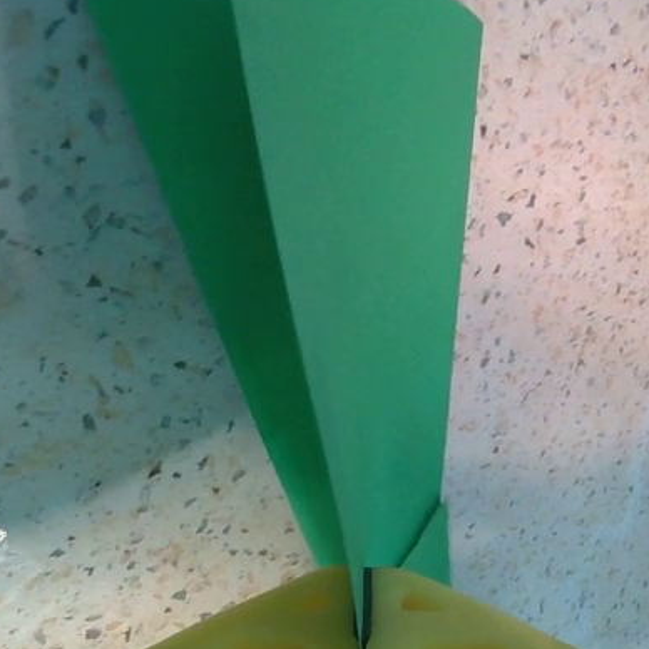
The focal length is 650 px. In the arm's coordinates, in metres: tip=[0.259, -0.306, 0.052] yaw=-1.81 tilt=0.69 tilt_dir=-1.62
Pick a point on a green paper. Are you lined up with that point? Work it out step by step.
Green paper: pixel (358, 52)
Spot straight below the gripper: (225, 481)
Gap right in the image: about 0.029 m
Gap up in the image: about 0.075 m
Image right, in the arm's axes = (cos(yaw), sin(yaw)) = (cos(-1.81), sin(-1.81)) = (-0.237, -0.972)
Image up, in the arm's axes = (-sin(yaw), cos(yaw)) = (0.972, -0.237)
Move = gap right * image right + gap up * image up = 0.029 * (-0.237, -0.972) + 0.075 * (0.972, -0.237) = (0.066, -0.046) m
Goal = tip + move = (0.259, -0.306) + (0.066, -0.046) = (0.325, -0.352) m
Distance to move = sqrt(0.066^2 + (-0.046)^2) = 0.080 m
Lined up (within 0.02 m)? 0.080 >= 0.02, so no
